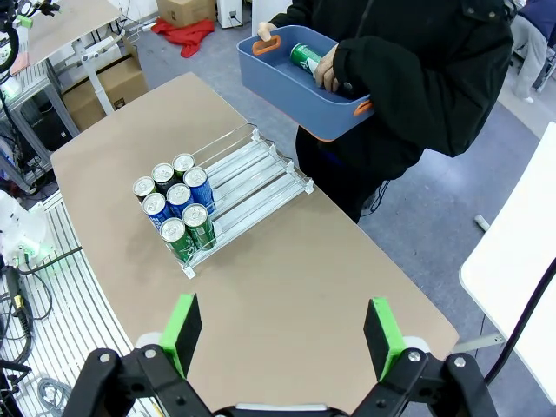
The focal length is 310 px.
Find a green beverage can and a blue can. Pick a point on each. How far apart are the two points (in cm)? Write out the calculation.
Green beverage can: at (175, 234), depth ~ 58.2 cm
Blue can: at (155, 208), depth ~ 60.7 cm
Difference across the image ~ 7.3 cm
Depth difference = 60.7 - 58.2 = 2.5 cm
Total distance = sqrt(difference across the image**2 + depth difference**2) = sqrt(7.3**2 + 2.5**2) = 7.7 cm
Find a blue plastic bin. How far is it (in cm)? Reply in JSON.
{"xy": [325, 113], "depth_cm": 52.1}
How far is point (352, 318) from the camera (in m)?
0.65
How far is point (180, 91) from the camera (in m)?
0.98
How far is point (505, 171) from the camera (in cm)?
197.3
